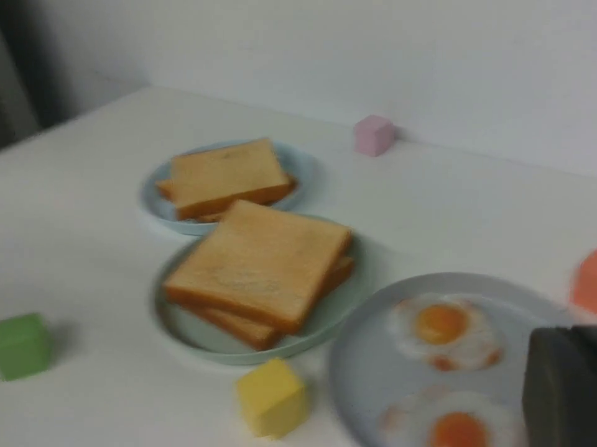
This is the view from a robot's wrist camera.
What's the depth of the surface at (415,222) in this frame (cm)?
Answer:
55.3 centimeters
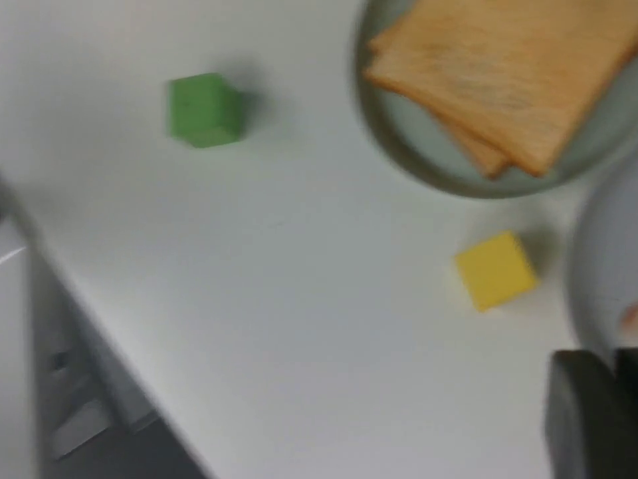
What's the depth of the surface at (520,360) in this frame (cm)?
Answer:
34.1 centimeters
